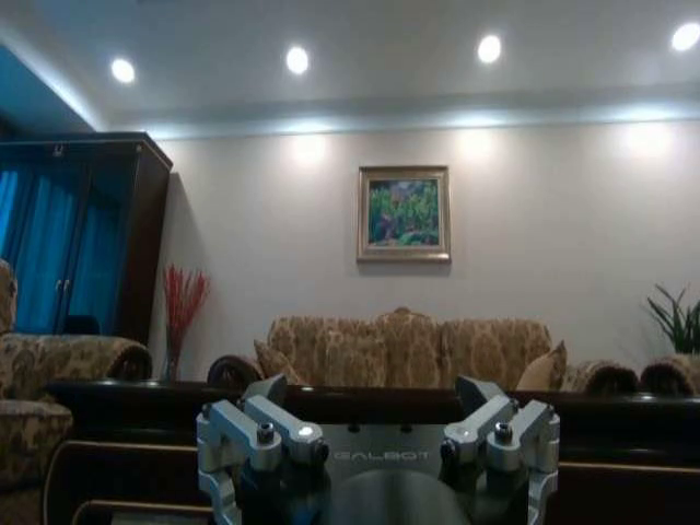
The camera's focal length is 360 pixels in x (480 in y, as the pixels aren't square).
How far from the camera would you say the surface at 622,187 is? I need it in metres.
=> 2.91 metres
Determine the distance from the surface at 411,96 to the surface at 179,135. I need it in metres.
=> 2.24 metres
whats closer to the camera the surface at 296,41 or the surface at 347,94
=> the surface at 296,41
